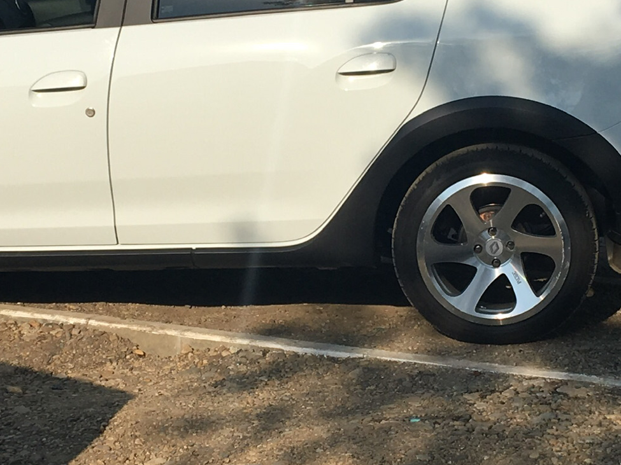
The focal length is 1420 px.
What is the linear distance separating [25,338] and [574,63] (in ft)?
8.08

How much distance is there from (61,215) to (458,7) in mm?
1743

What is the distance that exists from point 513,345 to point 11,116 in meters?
2.13

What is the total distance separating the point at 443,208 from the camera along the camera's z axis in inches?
211

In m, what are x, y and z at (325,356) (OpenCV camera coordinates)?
(0.06, 0.47, 5.42)

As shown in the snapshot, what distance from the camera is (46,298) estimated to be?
6.36 meters

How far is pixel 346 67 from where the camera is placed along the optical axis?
17.3ft

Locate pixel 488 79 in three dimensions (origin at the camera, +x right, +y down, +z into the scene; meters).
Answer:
(0.66, -0.57, 5.23)

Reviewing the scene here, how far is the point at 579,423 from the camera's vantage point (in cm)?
463

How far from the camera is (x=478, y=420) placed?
4.69 m

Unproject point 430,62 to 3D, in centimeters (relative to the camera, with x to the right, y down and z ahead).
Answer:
(45, -63, 526)

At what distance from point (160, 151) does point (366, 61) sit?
0.86 m

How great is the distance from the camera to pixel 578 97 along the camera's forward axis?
17.0 feet

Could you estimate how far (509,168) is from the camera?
5.28 m

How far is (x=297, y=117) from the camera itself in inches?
210

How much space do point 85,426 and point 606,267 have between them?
2.65 meters

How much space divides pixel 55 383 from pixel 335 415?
1142 mm

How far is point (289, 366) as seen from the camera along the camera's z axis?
534 cm
